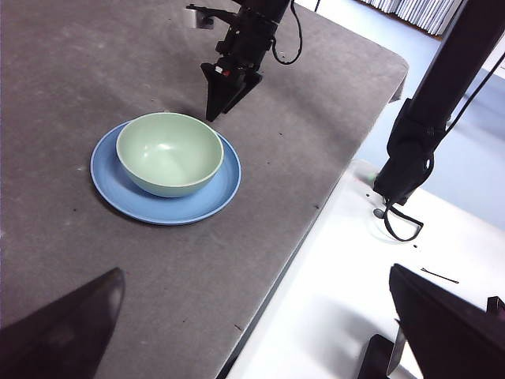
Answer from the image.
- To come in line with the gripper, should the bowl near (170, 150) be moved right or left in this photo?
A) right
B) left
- A
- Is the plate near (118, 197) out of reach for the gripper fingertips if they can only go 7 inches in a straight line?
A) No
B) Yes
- B
